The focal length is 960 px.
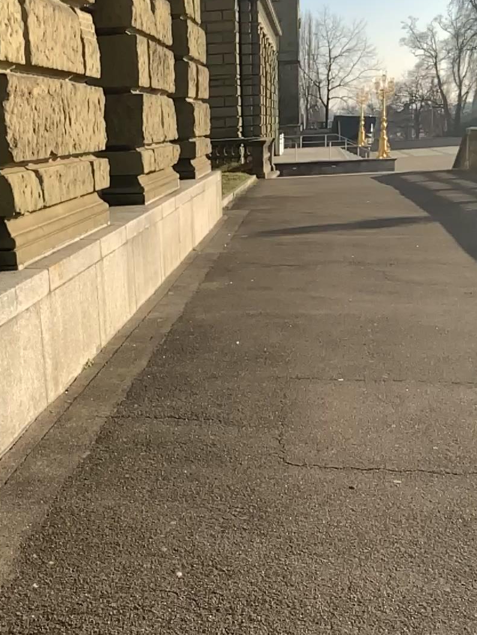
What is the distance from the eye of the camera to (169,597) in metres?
2.98

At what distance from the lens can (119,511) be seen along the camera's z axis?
3623mm

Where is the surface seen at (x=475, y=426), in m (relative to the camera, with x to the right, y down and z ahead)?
(1.12, 0.52, 4.60)

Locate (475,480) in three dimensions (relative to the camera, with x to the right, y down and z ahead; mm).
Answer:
(960, 666, 3949)

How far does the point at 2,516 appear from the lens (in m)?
3.56

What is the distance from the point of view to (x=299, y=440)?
442 centimetres

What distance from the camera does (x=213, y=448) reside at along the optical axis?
430cm

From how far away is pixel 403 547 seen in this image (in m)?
3.34

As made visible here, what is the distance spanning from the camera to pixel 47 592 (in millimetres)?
2987

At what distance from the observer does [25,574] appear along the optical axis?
310cm

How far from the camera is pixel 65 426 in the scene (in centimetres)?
453
